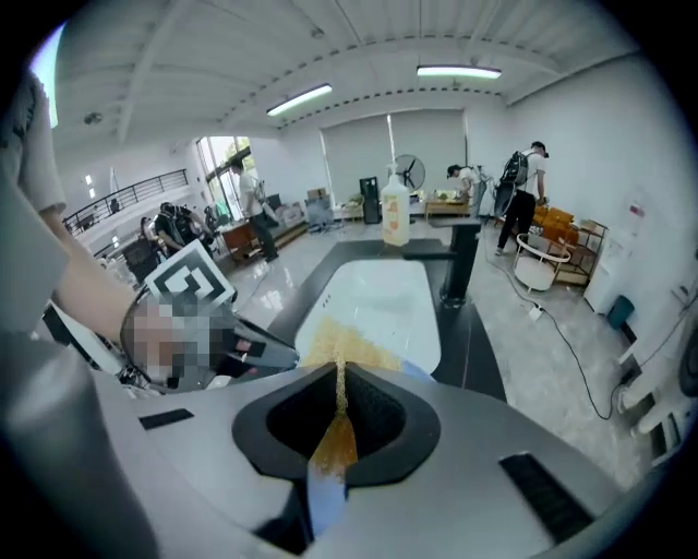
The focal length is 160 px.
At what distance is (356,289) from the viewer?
22.98 inches

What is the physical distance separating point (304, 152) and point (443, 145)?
3231mm

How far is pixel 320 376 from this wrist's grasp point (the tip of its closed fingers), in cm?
2.2

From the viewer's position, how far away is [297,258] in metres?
2.668

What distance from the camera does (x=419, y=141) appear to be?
9.036 feet

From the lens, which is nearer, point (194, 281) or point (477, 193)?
point (194, 281)

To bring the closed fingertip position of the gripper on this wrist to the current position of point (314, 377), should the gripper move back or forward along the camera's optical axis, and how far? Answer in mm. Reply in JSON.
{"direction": "back", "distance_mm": 23}

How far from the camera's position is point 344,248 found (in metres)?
0.711

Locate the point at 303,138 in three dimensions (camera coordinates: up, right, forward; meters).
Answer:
(3.529, -1.065, 3.255)

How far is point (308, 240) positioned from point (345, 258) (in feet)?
9.631

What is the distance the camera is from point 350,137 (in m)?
3.064

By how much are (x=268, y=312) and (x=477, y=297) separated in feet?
6.858

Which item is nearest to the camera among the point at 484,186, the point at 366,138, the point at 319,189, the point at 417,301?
the point at 417,301

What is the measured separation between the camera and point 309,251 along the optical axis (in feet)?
9.303

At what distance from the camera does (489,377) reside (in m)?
0.189

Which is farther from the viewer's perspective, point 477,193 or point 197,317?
point 477,193

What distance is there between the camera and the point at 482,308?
122.8cm

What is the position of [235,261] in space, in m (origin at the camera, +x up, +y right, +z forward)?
(0.389, -2.189, 2.866)

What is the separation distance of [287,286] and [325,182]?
3113 millimetres

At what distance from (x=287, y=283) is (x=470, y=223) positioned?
6.794 feet

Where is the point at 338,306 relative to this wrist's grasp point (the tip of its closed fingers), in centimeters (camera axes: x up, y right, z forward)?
(-2.6, -2.0, 41.3)

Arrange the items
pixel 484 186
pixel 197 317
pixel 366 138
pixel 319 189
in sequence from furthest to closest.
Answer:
pixel 319 189, pixel 366 138, pixel 484 186, pixel 197 317

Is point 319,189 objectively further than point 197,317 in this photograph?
Yes

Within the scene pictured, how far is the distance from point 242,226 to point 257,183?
939 millimetres

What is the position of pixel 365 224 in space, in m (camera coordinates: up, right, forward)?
(1.308, 0.433, 3.664)

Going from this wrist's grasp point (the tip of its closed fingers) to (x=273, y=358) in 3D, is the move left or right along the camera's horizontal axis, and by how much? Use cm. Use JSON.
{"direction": "left", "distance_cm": 8.0}

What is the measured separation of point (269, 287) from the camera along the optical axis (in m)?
2.041
